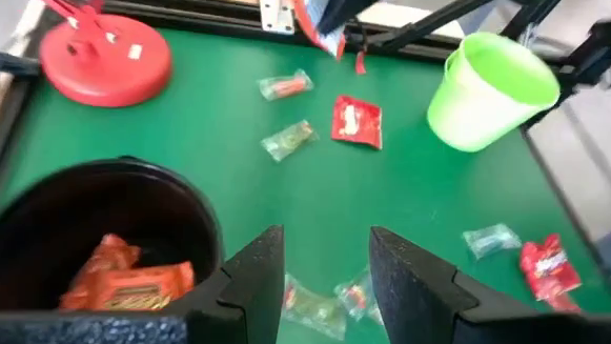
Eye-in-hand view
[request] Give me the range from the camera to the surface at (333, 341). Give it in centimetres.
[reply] Maybe 32.7 cm.
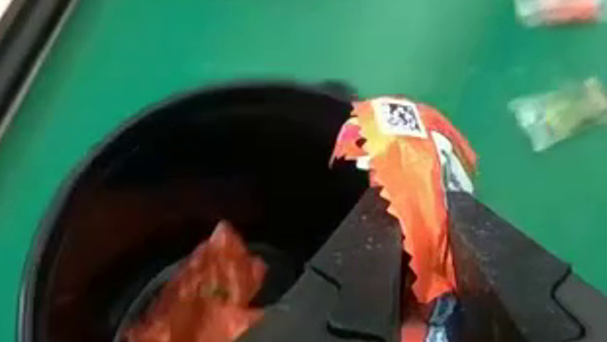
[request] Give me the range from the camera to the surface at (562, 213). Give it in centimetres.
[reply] Maybe 36.4 cm.
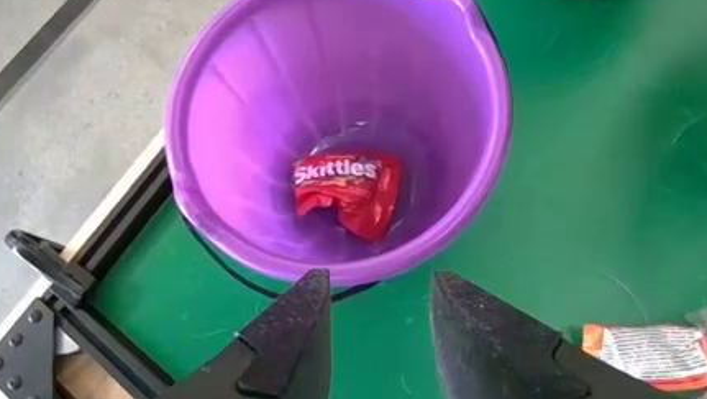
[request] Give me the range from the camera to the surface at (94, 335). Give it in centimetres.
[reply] Maybe 36.1 cm.
